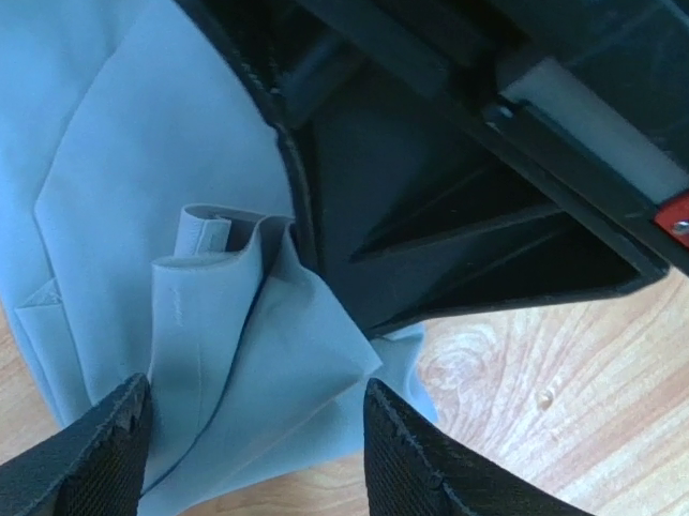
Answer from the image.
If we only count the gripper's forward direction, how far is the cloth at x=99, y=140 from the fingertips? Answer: 0.069 m.
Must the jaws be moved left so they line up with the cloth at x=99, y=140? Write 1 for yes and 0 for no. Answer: 1
